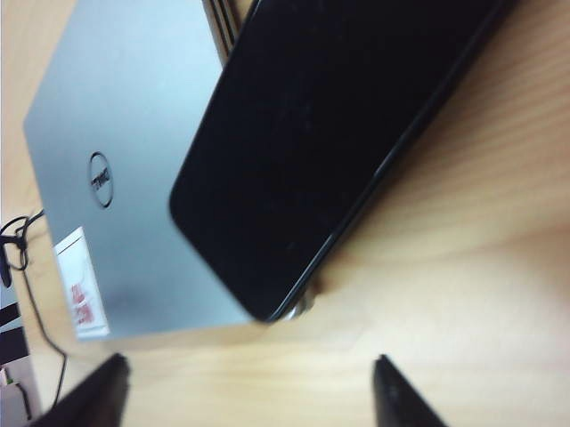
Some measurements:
Robot hand: nearer to the silver laptop at (x=131, y=76) or to the thin black glossy phone at (x=331, y=84)?
the thin black glossy phone
The Dell logo at (x=100, y=169) on the left side of the tool?
yep
If the gripper moves 47 centimetres in the direction it points, is it still short of the Dell logo at (x=100, y=169), or not?
nope
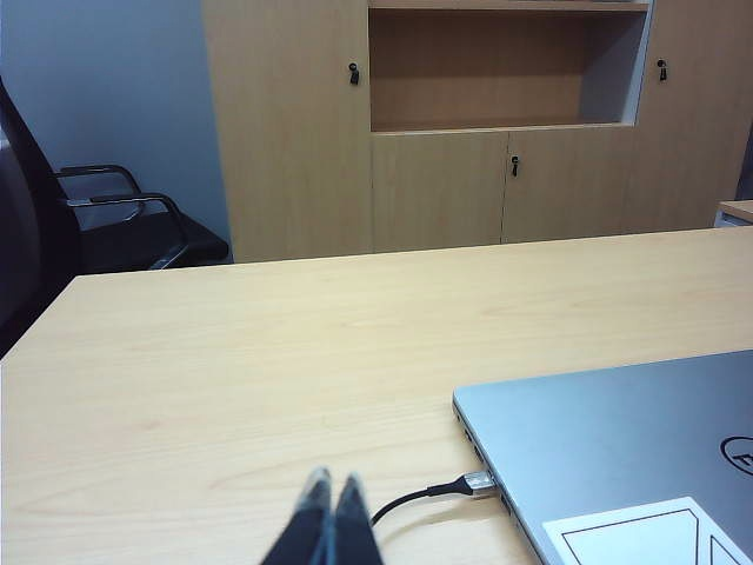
Robot hand: nearer to the silver laptop at (x=577, y=444) or to the Dell logo at (x=735, y=447)?
the silver laptop
